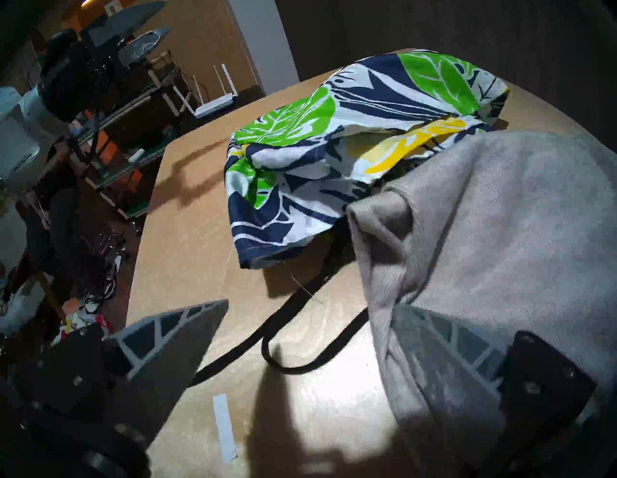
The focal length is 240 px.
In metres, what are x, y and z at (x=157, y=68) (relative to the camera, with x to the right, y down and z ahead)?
(-0.913, -1.047, 1.229)

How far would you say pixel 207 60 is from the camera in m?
1.41

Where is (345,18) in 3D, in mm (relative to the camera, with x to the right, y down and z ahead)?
(302, -1645, 1504)

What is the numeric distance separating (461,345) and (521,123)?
0.32m

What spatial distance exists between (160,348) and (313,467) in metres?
0.12

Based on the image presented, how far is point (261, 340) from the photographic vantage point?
0.17 meters

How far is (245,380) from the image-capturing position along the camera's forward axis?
15.5 cm

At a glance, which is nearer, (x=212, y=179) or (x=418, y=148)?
(x=418, y=148)

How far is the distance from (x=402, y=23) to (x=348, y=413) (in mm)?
1611

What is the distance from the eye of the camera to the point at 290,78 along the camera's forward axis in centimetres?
123.2

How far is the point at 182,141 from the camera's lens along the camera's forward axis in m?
0.46

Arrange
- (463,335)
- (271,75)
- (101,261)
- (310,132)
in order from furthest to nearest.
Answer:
1. (101,261)
2. (271,75)
3. (310,132)
4. (463,335)

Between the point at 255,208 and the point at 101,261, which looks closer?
the point at 255,208

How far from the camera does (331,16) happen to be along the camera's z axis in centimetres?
156.3

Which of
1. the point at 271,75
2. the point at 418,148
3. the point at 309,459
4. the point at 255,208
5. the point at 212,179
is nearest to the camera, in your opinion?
the point at 309,459

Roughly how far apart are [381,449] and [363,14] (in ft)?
6.57

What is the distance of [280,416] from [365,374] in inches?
2.37

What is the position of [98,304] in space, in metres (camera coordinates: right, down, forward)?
(-1.297, 0.418, 1.271)

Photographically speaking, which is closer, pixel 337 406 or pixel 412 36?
pixel 337 406

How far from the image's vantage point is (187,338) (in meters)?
0.08

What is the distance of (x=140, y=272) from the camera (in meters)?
0.25

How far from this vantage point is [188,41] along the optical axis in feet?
4.25

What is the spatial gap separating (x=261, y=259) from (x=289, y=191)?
0.207 ft
